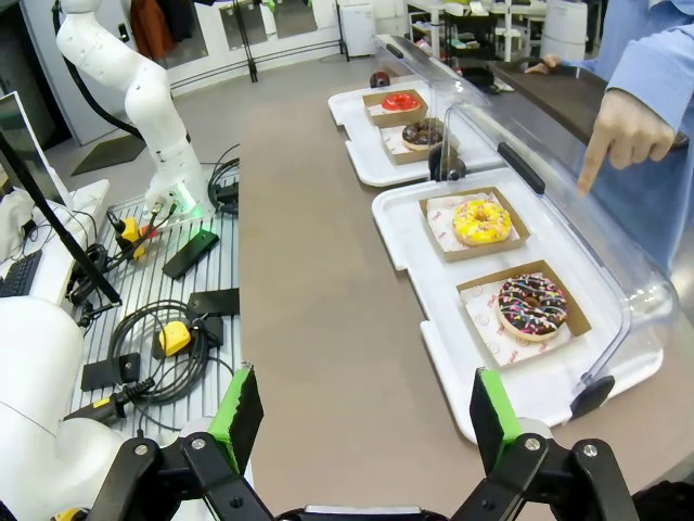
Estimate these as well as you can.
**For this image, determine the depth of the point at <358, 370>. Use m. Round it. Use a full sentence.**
The point at <358, 370> sits 0.48 metres from the camera.

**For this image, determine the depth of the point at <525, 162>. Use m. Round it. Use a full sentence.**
The point at <525, 162> sits 0.39 metres from the camera.

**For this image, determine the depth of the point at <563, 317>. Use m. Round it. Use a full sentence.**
The point at <563, 317> sits 0.44 metres from the camera.

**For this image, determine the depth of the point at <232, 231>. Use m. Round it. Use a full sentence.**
The point at <232, 231> sits 0.93 metres from the camera.

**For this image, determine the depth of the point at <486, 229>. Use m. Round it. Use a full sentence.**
The point at <486, 229> sits 0.57 metres from the camera.

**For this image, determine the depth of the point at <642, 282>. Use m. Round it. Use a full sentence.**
The point at <642, 282> sits 0.31 metres from the camera.

